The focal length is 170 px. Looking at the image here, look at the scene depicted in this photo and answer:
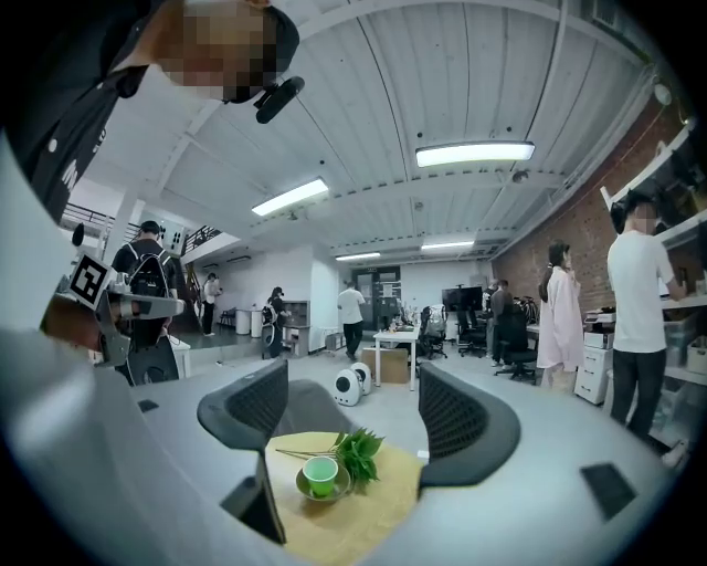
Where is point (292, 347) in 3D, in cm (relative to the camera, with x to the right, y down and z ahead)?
(-136.3, 155.9, 358.4)

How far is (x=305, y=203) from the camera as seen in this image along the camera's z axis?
2.712 meters

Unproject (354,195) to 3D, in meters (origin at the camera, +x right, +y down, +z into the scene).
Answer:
(0.048, -1.338, 2.435)

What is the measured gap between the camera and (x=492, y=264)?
13.897ft

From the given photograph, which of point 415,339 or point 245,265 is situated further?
point 245,265

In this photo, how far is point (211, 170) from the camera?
1.654 metres

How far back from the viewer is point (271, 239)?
395.6cm

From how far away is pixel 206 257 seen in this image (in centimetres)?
446.9

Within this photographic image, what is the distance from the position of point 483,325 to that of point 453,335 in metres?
1.265

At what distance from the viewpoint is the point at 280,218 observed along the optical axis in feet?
9.962

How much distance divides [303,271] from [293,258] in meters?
0.544

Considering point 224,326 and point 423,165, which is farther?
point 224,326

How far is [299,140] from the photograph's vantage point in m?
1.483

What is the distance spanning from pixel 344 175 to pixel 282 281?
3.248 m

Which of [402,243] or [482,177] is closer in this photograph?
[482,177]

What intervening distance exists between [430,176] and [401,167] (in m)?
0.451

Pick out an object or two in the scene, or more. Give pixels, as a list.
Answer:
- cup [320, 474]

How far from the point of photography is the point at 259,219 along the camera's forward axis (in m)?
3.113
